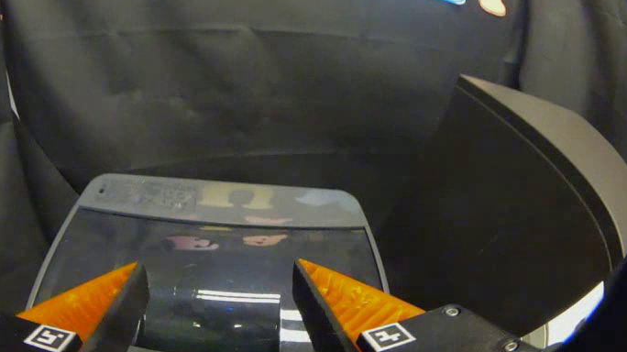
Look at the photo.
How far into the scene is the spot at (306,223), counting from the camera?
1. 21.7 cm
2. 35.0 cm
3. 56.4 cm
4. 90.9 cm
2
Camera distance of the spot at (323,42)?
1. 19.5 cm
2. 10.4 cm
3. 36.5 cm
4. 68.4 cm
4
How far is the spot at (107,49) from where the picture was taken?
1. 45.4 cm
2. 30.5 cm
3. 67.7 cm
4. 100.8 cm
1
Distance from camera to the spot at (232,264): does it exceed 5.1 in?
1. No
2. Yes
2
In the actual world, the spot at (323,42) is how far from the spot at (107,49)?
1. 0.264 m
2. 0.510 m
2
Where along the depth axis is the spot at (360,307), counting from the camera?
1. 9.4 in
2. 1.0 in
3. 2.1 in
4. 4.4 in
4
